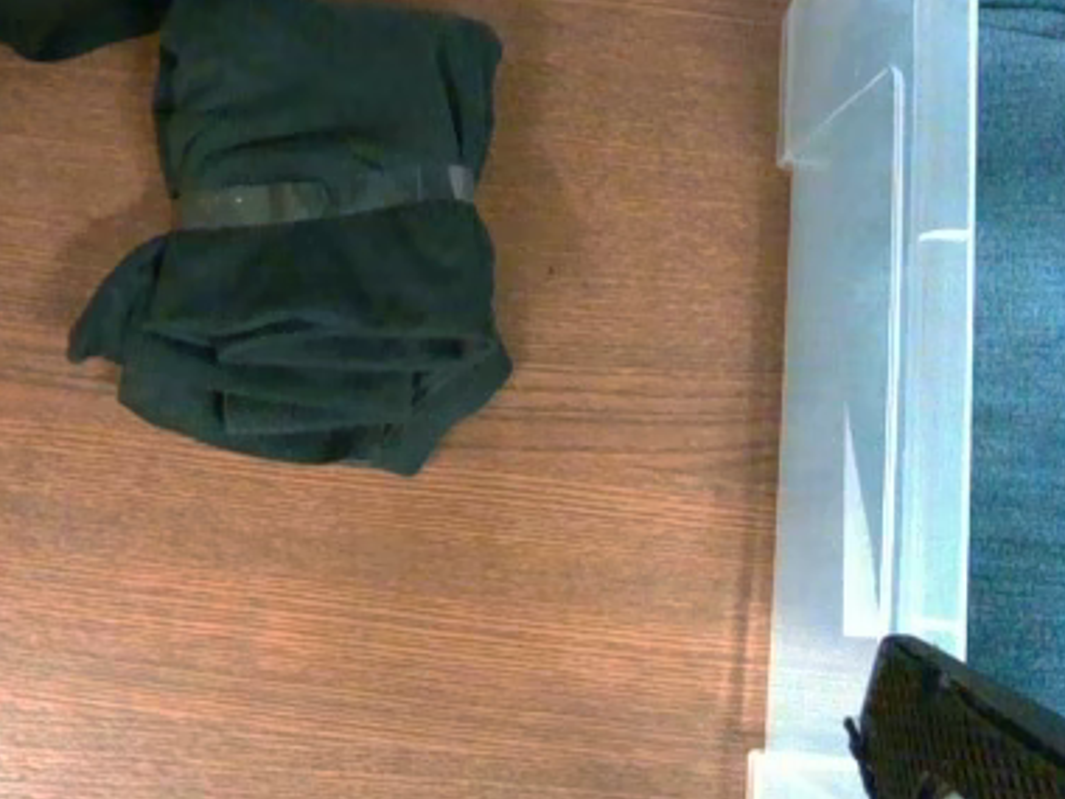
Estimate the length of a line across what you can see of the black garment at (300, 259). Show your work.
Actual size ≈ 15.3 cm
Edges: (277, 459), (331, 3)
Size in the image = √((331 − 277)² + (459 − 3)²) = 459 px
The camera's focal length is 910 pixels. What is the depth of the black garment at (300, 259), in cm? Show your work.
Depth = focal length × actual size ÷ size in the image = 910 × 15.3 ÷ 459 = 30.3 cm
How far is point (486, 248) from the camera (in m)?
0.294
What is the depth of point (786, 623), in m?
0.306
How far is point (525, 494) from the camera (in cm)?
32.1
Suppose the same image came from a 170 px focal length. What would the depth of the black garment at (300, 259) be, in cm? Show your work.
Depth = focal length × actual size ÷ size in the image = 170 × 15.3 ÷ 459 = 5.7 cm
